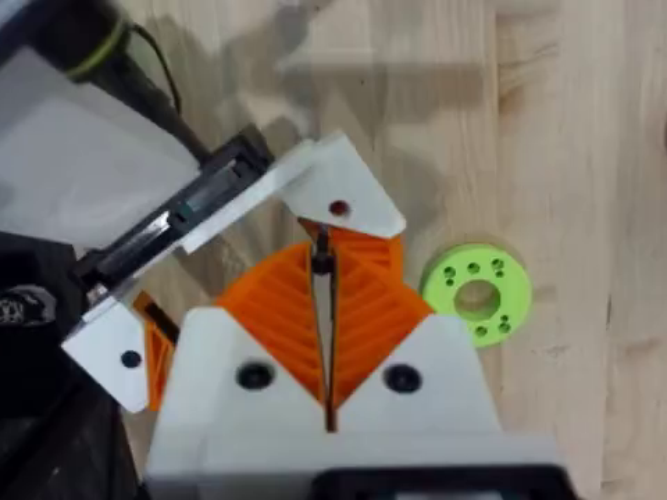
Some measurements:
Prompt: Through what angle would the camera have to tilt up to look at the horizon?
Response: About 71 degrees

